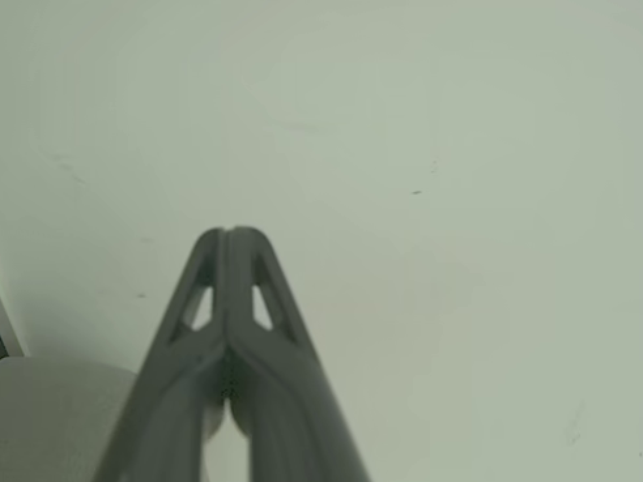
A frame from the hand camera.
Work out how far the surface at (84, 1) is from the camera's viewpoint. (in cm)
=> Its depth is about 56.6 cm.
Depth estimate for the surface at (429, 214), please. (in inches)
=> The surface at (429, 214) sits about 25.7 in away.
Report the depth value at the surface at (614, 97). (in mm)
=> It's 592 mm away.
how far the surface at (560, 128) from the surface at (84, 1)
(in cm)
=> Roughly 45.0 cm in a straight line.
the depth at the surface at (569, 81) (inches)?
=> It's roughly 23.1 in from the lens.
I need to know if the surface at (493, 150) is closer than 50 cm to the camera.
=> nope
